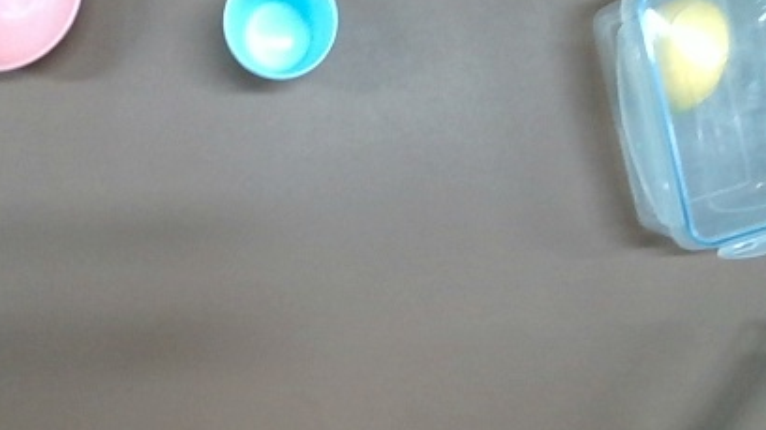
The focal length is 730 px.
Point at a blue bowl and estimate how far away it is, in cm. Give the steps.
Location: (280, 10)
Edge pixels: (224, 21), (337, 21)
Size in the image = 337 - 224 = 113 px
Actual size ≈ 8.1 cm
Distance = focal length × actual size / size in the image = 730 × 8.1 / 113 = 52.3 cm
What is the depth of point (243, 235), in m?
0.590
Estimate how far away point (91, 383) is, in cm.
60.1
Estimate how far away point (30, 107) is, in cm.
57.1
